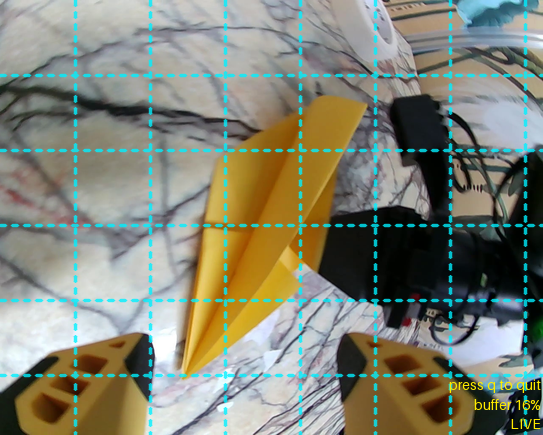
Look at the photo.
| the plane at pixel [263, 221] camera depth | 17.1 centimeters |
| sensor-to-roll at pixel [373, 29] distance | 23.7 centimeters |
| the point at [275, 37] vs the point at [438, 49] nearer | the point at [275, 37] |
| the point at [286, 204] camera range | 16.1 centimeters |
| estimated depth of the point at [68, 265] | 11.1 centimeters |
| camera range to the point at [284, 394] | 22.5 centimeters |
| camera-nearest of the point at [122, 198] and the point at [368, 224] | the point at [122, 198] |
